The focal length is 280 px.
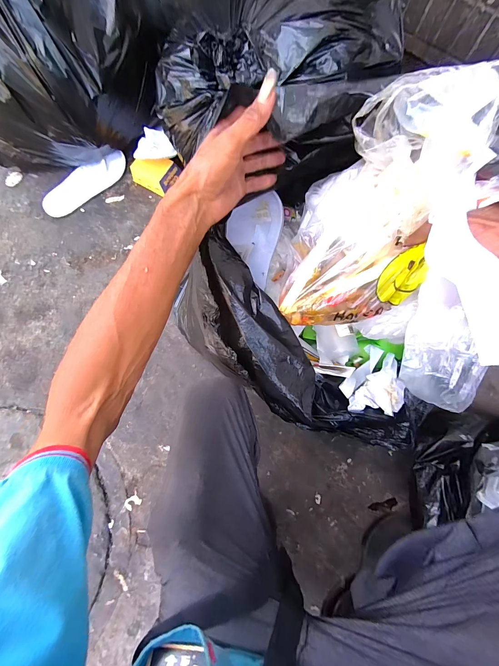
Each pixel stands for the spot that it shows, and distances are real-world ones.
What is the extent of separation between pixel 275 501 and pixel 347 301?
550mm

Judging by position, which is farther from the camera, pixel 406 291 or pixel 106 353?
pixel 406 291

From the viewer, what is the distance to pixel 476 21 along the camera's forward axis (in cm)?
65.9

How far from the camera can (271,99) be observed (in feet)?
0.880

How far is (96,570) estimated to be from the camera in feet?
2.107

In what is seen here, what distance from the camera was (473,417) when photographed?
609 millimetres

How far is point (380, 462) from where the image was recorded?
25.94 inches

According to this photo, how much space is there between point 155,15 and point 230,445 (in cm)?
107.2

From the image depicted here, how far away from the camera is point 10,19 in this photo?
486 mm

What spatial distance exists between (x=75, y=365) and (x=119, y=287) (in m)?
0.084

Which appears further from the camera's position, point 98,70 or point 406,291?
point 98,70

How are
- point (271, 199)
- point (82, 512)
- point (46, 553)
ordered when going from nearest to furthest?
point (46, 553) → point (82, 512) → point (271, 199)

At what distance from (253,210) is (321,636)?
0.650m

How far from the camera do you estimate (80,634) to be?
19.4cm

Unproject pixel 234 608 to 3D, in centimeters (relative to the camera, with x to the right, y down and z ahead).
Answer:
(-1.8, 33.7, 34.6)

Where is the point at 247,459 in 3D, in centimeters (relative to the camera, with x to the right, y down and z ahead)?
(-0.4, 18.8, 42.1)

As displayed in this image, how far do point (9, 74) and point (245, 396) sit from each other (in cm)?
73.6

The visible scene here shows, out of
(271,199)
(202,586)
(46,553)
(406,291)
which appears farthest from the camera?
(271,199)

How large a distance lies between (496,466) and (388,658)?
43.0cm

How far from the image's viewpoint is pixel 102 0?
0.543m

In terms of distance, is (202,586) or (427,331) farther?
(202,586)

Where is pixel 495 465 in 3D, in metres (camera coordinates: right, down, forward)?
(0.477, 0.257, 0.549)

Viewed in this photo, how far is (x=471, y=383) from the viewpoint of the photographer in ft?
0.801
